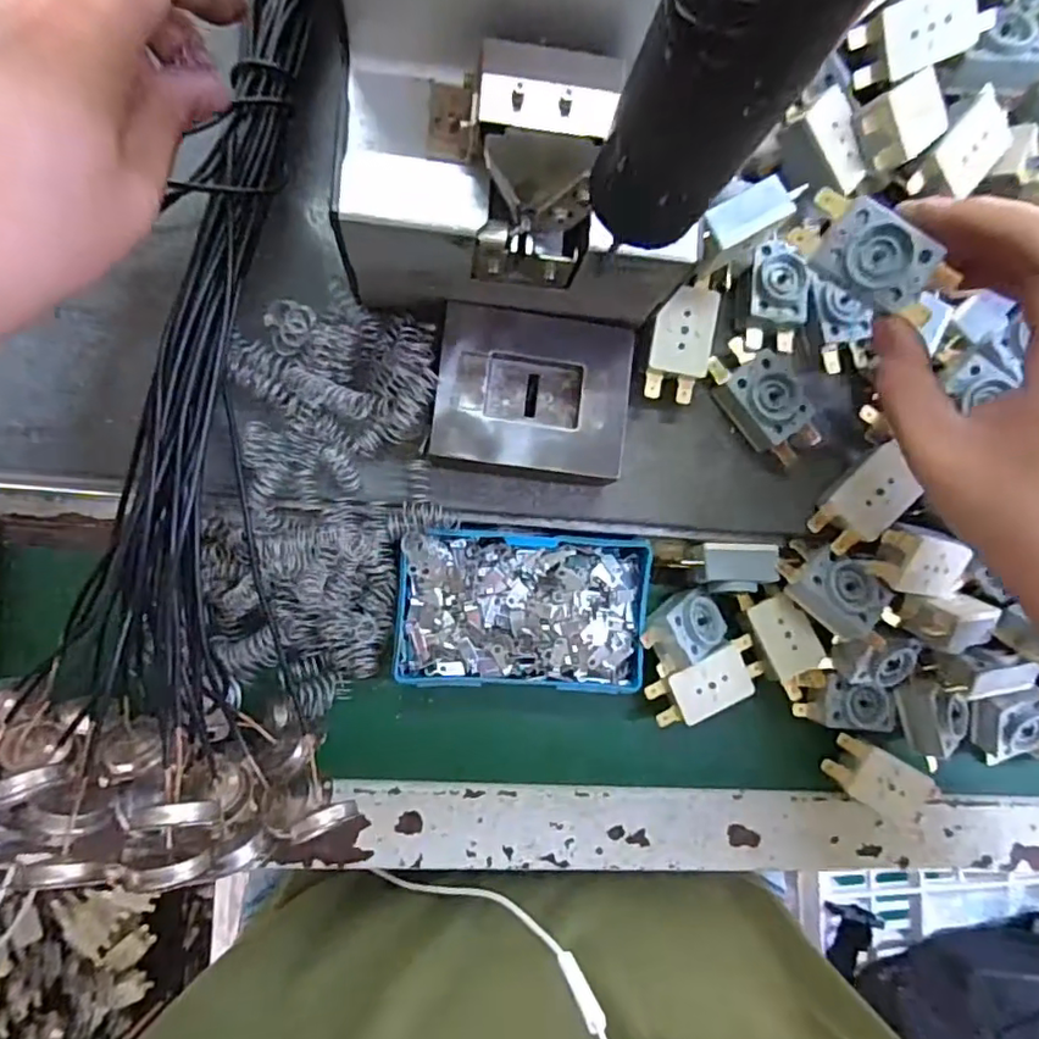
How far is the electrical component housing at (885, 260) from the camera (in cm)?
24.6
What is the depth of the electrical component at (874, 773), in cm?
33.8
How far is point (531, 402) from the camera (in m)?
0.281
